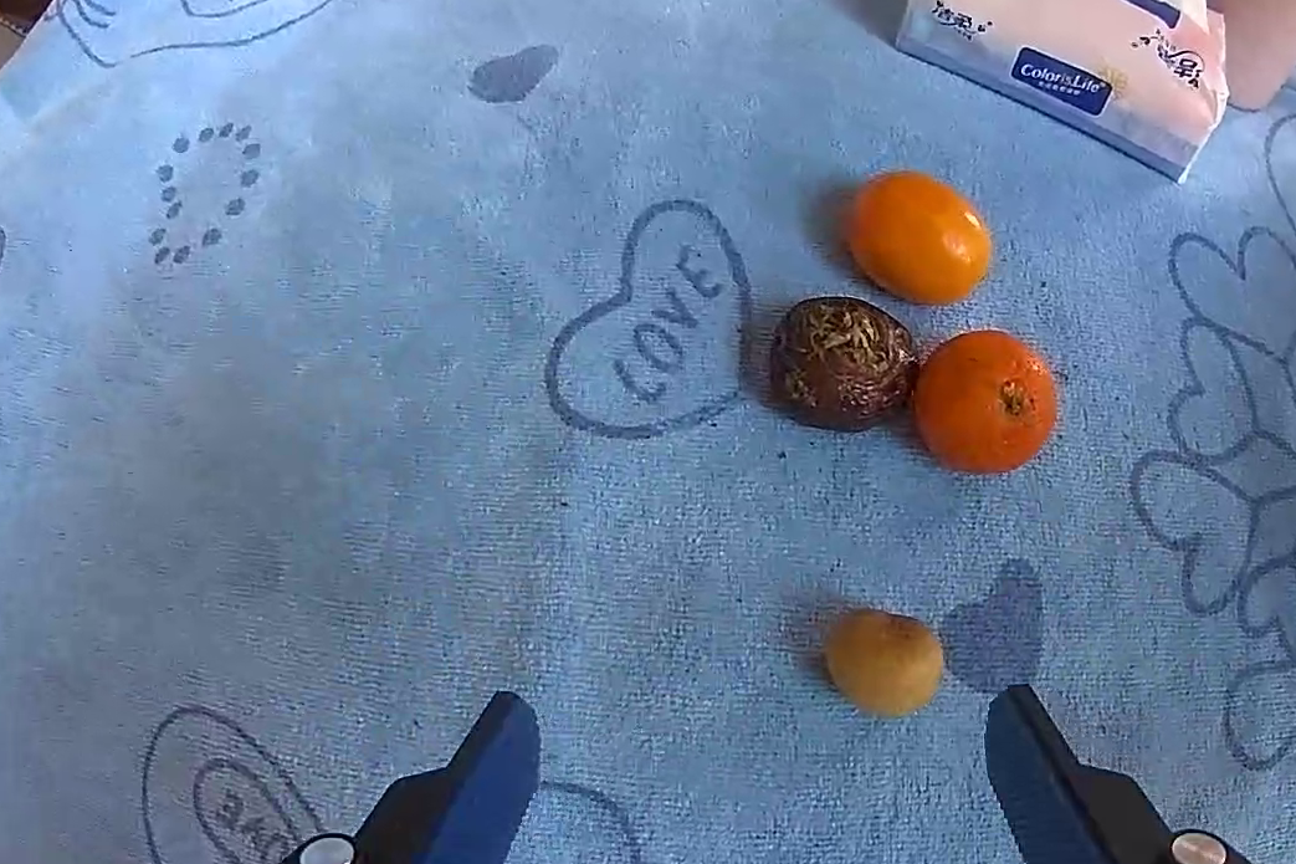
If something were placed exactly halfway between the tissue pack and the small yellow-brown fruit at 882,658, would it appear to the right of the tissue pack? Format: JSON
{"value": "no"}
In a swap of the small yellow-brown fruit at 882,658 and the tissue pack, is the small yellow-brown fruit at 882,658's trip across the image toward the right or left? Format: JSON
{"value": "right"}
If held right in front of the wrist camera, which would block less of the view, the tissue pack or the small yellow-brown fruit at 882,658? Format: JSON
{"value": "the small yellow-brown fruit"}
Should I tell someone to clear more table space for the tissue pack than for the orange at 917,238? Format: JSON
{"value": "yes"}
